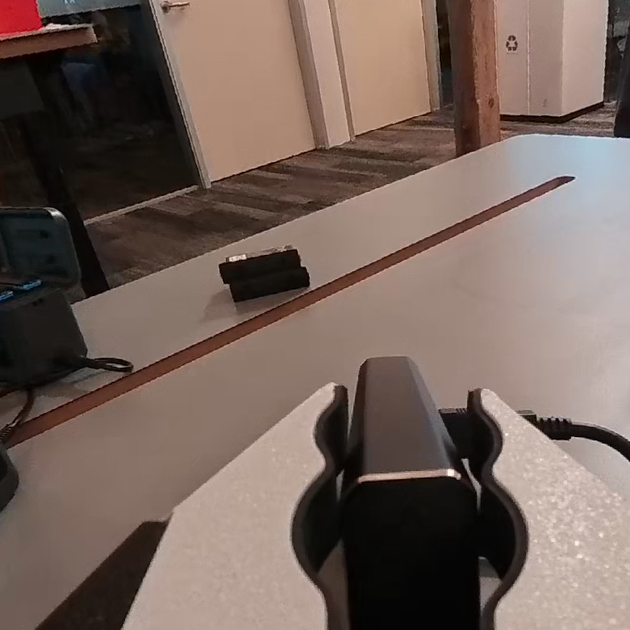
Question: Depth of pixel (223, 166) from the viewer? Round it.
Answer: Roughly 176 inches from the viewpoint.

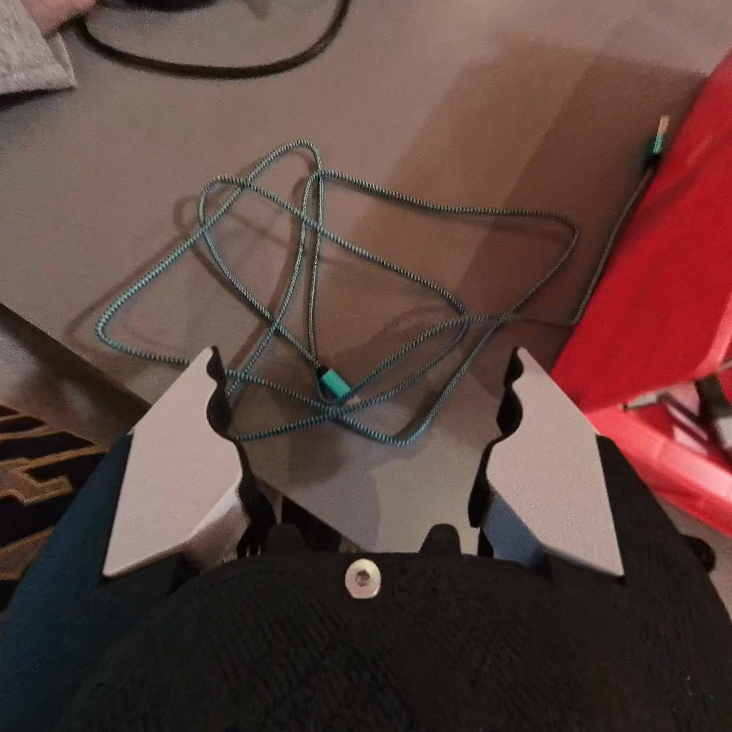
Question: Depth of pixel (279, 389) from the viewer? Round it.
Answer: Roughly 7 inches from the viewpoint.

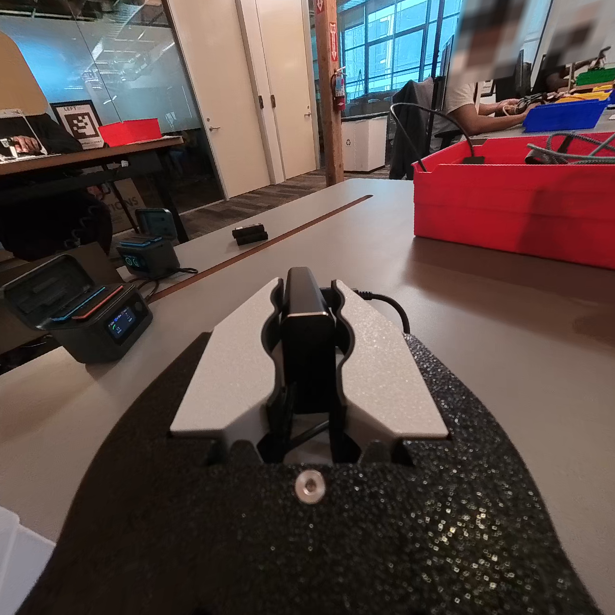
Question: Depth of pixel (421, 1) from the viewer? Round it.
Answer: Roughly 155 inches from the viewpoint.

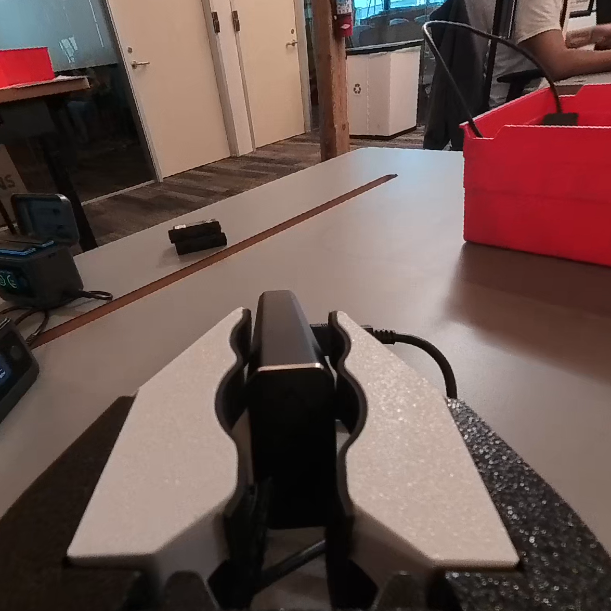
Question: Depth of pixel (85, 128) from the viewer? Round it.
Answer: Roughly 141 inches from the viewpoint.

